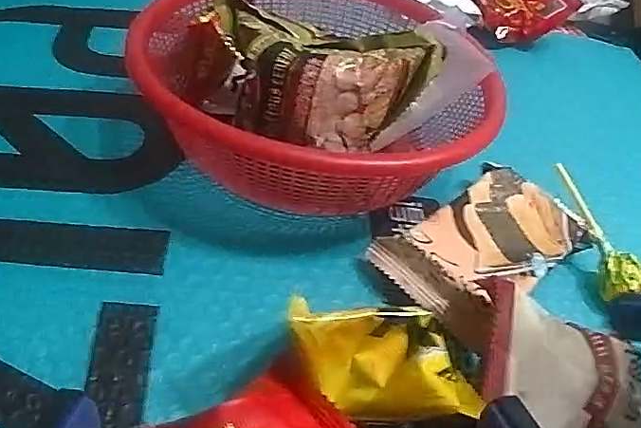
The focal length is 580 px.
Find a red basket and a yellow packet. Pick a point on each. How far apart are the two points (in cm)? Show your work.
Red basket: pixel (315, 172), depth ≈ 20.5 cm
Yellow packet: pixel (381, 362), depth ≈ 16.0 cm
Offset in the image plane ≈ 6.1 cm
Depth offset = 20.5 − 16.0 = 4.5 cm
Distance = √(offset in the image plane² + depth offset²) = √(6.1² + 4.5²) = 7.6 cm
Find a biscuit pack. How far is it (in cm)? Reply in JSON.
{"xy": [485, 238], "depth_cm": 23.9}
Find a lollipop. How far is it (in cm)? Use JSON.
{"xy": [623, 273], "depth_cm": 23.6}
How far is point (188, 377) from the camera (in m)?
0.205
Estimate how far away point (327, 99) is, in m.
0.227
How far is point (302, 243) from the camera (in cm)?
25.4
